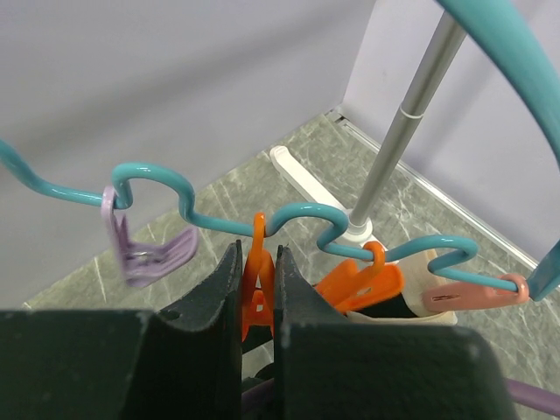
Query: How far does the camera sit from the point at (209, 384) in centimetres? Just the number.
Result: 5.5
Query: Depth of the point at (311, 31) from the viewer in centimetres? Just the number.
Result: 48.5
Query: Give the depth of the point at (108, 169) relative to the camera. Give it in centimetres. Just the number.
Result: 38.6
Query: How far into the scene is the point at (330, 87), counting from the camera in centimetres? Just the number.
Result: 63.6
